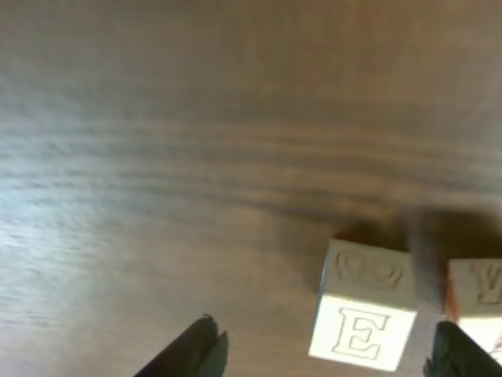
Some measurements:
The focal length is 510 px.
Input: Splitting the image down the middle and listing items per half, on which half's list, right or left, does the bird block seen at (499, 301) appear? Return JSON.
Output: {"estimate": "right"}
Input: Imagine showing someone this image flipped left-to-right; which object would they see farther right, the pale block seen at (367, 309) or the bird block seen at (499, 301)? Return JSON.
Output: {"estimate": "the pale block"}
